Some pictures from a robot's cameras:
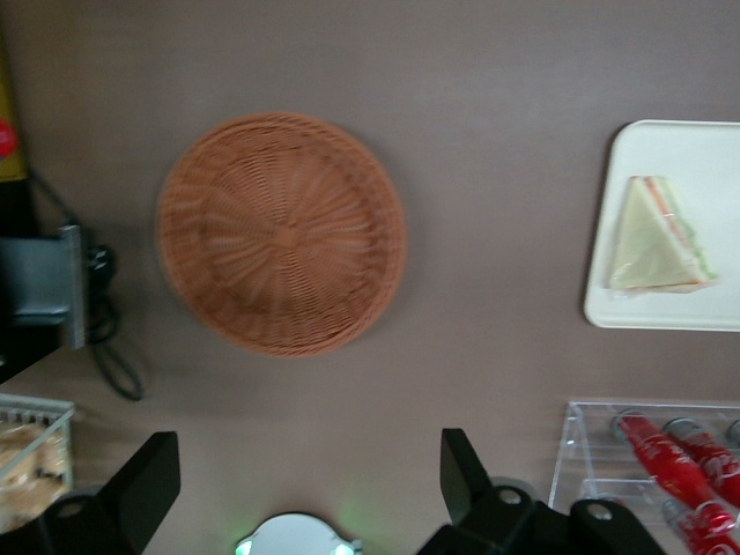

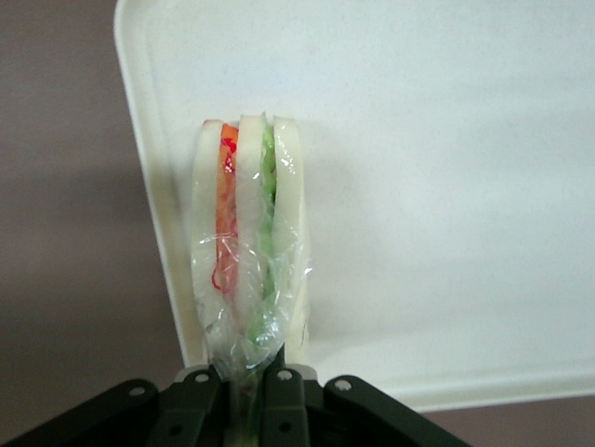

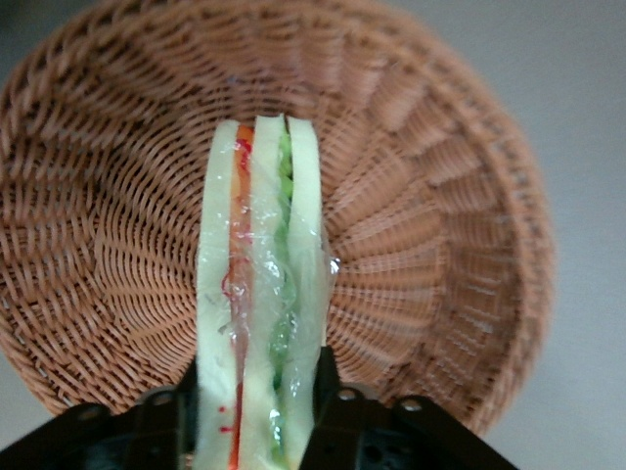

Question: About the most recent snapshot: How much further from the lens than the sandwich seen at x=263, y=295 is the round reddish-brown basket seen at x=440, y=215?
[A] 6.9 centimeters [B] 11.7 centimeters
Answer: [A] 6.9 centimeters

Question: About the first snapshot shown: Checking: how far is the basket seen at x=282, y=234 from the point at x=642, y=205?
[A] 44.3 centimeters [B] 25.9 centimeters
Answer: [A] 44.3 centimeters

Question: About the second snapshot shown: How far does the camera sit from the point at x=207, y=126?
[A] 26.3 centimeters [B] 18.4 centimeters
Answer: [B] 18.4 centimeters

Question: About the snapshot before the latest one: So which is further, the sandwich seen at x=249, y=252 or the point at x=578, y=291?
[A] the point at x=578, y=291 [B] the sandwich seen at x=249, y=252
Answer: [A] the point at x=578, y=291

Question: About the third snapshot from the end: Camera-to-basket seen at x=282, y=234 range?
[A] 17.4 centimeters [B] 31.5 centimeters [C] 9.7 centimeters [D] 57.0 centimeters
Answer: [D] 57.0 centimeters

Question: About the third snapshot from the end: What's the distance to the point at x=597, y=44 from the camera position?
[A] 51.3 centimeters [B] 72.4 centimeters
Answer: [A] 51.3 centimeters

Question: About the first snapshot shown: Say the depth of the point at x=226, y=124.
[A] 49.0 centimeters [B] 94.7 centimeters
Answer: [A] 49.0 centimeters

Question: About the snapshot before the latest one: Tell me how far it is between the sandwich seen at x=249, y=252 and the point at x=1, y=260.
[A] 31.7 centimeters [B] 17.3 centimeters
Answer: [B] 17.3 centimeters

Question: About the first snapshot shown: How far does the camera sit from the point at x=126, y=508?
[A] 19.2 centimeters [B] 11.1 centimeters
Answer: [B] 11.1 centimeters

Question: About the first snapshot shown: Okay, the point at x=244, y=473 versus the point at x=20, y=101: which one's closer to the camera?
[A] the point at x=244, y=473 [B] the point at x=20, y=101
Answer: [B] the point at x=20, y=101

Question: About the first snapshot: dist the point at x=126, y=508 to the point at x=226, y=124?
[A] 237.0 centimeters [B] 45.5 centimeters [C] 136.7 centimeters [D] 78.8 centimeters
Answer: [B] 45.5 centimeters

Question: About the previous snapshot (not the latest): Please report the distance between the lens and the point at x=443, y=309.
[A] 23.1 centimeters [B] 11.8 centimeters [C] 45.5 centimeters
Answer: [A] 23.1 centimeters

